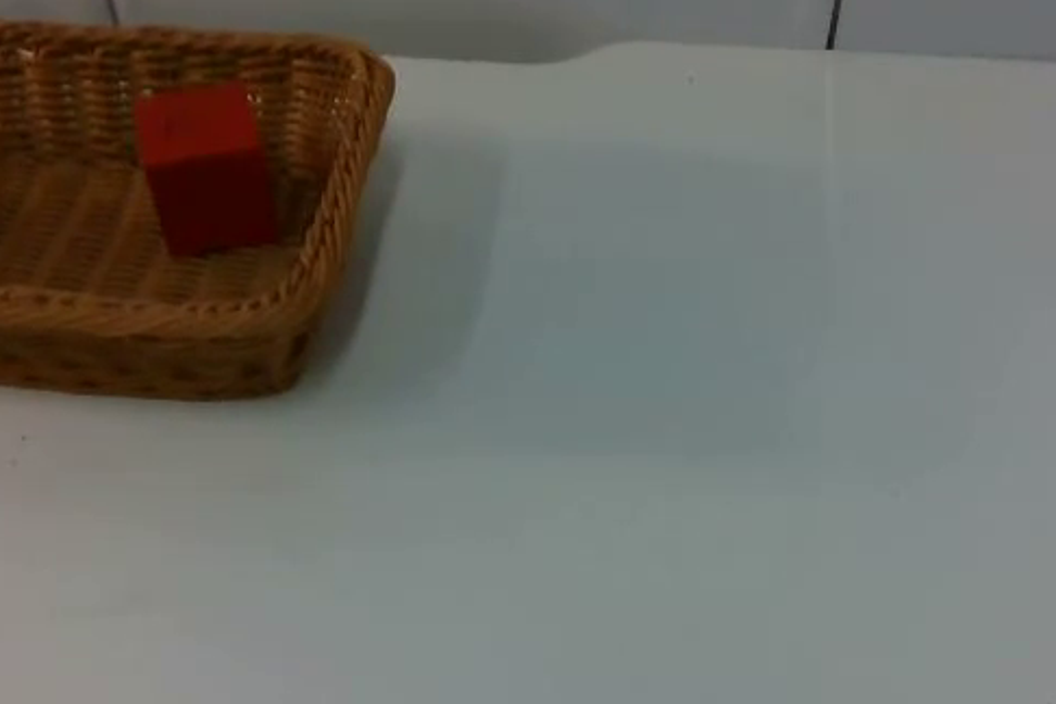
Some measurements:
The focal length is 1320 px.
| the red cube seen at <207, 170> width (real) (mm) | 51 |
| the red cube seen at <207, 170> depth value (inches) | 22 |
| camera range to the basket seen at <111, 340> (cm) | 49 |
